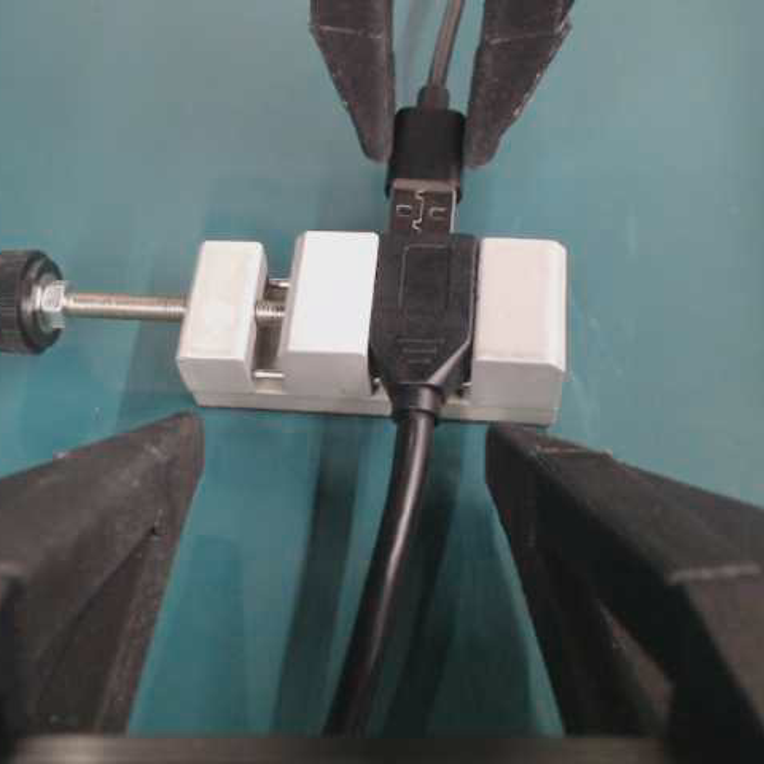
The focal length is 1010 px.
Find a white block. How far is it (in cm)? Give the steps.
Location: (323, 338)
Edge pixels: (324, 397), (331, 233)
Size in pixels = sqrt((331 - 324)^2 + (397 - 233)^2) = 164 px
Physical size ≈ 2.9 cm
Depth = focal length * physical size / size in pixels = 1010 * 2.9 / 164 = 17.9 cm
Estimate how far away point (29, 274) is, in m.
0.18
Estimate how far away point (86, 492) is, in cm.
11.8
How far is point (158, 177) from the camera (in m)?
0.22
